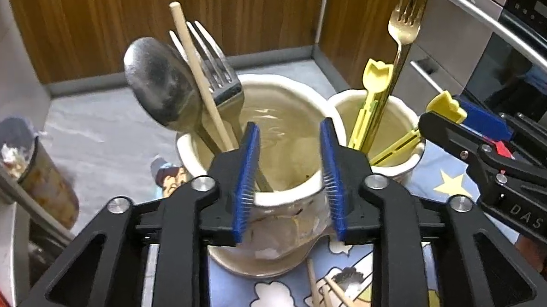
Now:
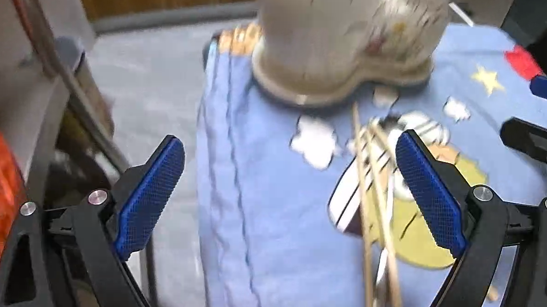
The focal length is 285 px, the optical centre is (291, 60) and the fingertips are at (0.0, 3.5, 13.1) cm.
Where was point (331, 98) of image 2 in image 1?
[285, 268]
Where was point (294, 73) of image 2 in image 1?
[244, 256]
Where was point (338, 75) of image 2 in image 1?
[290, 251]
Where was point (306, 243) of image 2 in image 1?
out of view
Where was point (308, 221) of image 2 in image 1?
out of view
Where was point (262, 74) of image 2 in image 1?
[217, 257]
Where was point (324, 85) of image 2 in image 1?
[276, 259]
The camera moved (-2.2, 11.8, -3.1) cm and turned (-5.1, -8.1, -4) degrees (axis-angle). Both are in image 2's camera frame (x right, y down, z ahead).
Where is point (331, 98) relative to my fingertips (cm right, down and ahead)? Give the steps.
Match in image 1: (285, 268)
Lens distortion: too large to triangulate
Depth ≈ 22.4 cm
Right of the camera = (x - centre x) * depth / focal length = (331 - 291) * 22.4 / 285 = 3.1 cm
Down from the camera = (y - centre y) * depth / focal length = (98 - 60) * 22.4 / 285 = 3.0 cm
Offset = (right, down, depth) - fingertips = (3.1, 3.0, 22.4) - (0.0, 3.5, 13.1) = (3.1, -0.5, 9.3) cm
Between the fingers? no
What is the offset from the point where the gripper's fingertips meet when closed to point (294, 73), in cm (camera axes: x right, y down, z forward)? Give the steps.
Match in image 1: (244, 256)
Lens distortion: too large to triangulate
Depth ≈ 22.0 cm
Right of the camera = (x - centre x) * depth / focal length = (294 - 291) * 22.0 / 285 = 0.2 cm
Down from the camera = (y - centre y) * depth / focal length = (73 - 60) * 22.0 / 285 = 1.0 cm
Offset = (right, down, depth) - fingertips = (0.2, 1.0, 22.0) - (0.0, 3.5, 13.1) = (0.2, -2.5, 8.9) cm
Between the fingers? no
